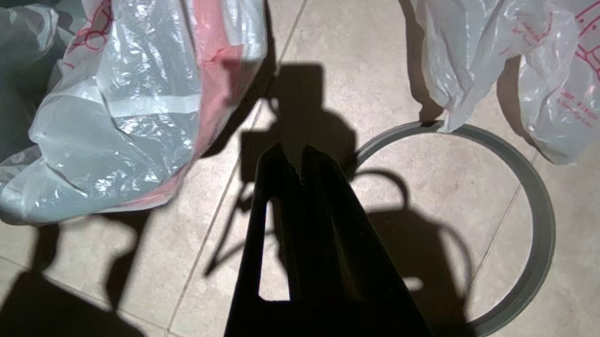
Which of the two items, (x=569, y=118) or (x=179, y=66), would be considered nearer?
(x=179, y=66)

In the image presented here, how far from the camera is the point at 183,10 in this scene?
0.24 m

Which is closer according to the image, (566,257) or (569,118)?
(569,118)

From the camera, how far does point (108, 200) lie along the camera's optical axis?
0.25 m

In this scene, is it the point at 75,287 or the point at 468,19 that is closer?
the point at 468,19

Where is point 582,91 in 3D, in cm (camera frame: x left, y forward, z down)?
(-26.1, 43.9, -7.1)

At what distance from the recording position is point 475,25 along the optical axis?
1.229 feet

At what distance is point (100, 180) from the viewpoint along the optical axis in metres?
0.24

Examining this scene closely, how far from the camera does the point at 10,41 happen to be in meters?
0.30

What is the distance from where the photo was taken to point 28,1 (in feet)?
1.12

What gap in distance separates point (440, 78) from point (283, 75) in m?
0.18

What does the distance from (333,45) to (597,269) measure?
0.39 meters

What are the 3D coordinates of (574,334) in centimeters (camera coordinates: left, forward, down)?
(-31.4, 53.6, 19.1)

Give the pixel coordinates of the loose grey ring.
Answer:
(542,233)

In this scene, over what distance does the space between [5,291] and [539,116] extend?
2.082 ft

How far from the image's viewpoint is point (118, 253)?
522 millimetres

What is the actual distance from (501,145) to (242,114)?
29.2cm

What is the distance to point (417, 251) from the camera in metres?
0.53
